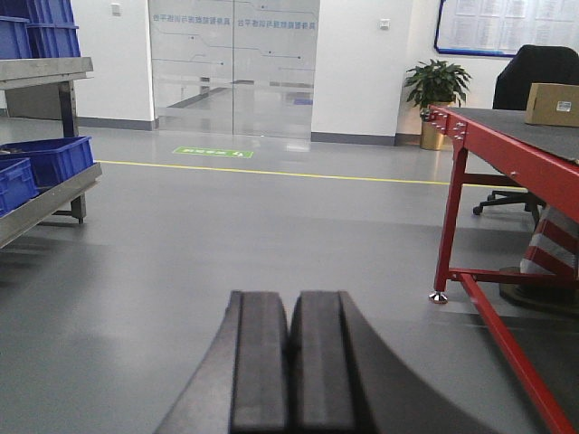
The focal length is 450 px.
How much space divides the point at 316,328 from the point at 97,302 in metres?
1.934

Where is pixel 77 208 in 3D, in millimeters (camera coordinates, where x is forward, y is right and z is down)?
(2569, -1211, 26)

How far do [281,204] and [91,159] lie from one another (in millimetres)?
1207

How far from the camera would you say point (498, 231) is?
273.0 centimetres

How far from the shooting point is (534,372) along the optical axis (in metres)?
1.344

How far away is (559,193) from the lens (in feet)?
3.421

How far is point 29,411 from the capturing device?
4.242 feet

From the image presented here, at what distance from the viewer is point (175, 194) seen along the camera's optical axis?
10.202 feet

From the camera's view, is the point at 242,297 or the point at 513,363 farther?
the point at 513,363

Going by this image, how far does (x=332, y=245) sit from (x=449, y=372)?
3.334 feet

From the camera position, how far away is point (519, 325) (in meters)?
1.781

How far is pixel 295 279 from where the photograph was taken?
2056mm

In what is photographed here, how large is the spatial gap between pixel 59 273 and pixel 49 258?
0.187 meters

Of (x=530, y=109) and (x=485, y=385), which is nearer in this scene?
(x=485, y=385)

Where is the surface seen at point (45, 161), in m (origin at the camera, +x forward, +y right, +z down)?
(2.018, -1.093, -0.192)

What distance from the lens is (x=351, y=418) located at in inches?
2.84

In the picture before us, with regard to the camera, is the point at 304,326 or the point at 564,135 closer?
the point at 304,326

